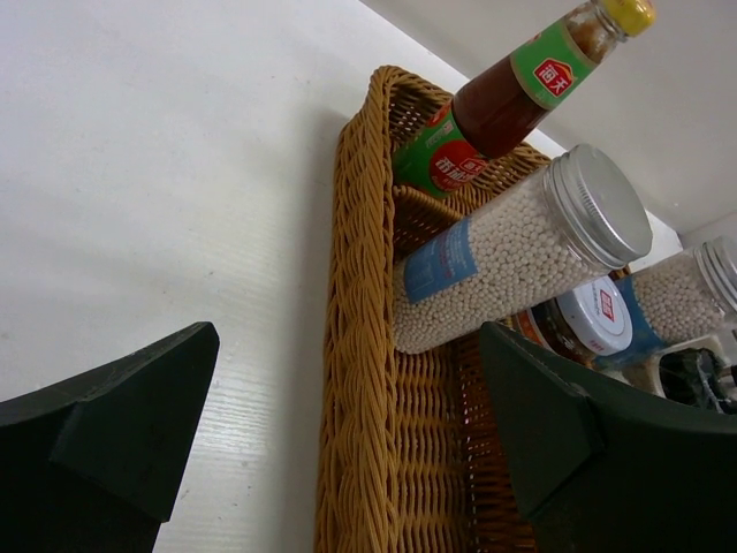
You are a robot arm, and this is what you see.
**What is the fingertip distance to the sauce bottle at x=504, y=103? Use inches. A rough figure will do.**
8 inches.

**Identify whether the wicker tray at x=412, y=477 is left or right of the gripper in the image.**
Right.

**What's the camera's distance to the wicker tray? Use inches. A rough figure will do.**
10 inches.

